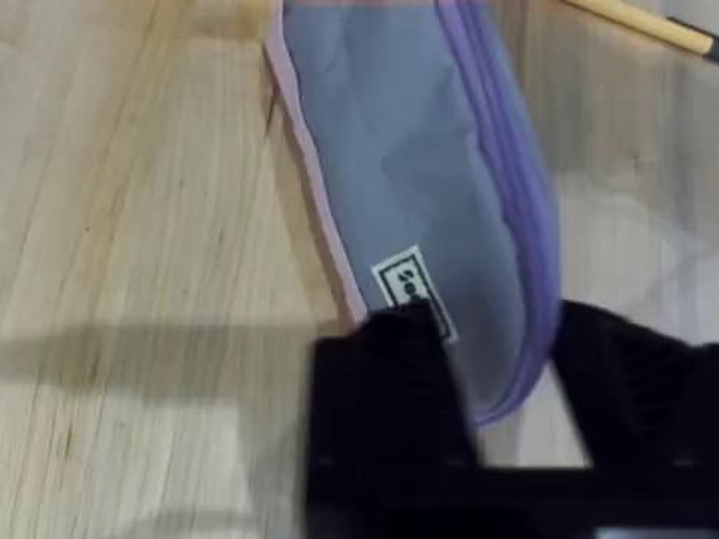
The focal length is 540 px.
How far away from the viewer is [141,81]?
265 mm

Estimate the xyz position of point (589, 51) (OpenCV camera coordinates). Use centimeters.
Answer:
(13.9, -13.2, 33.0)

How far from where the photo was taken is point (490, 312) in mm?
202

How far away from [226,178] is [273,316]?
70 millimetres

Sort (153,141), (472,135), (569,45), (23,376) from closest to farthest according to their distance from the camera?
(472,135) < (23,376) < (153,141) < (569,45)

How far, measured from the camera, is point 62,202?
244mm

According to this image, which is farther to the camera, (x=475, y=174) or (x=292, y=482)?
(x=292, y=482)

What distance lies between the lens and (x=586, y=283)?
0.29m

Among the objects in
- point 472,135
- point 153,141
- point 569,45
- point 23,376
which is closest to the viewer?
point 472,135

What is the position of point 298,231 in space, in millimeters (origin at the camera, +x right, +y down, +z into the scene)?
(-29, -18, 265)

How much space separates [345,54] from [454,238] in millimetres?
85

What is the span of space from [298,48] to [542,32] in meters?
0.17

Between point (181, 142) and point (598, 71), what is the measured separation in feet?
0.81

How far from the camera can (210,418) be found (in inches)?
9.36

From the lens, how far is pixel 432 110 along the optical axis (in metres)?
0.20

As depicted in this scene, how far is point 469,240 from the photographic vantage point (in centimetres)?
20.6

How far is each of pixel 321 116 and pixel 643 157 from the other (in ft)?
0.67

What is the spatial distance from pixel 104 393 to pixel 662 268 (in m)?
0.29

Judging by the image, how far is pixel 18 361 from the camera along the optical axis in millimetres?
227

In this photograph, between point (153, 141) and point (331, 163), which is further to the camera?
point (153, 141)

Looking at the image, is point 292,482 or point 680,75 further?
point 680,75

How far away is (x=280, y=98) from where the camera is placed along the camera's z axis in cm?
27.8

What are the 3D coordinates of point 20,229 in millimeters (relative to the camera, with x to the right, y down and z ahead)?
(-147, -17, 238)
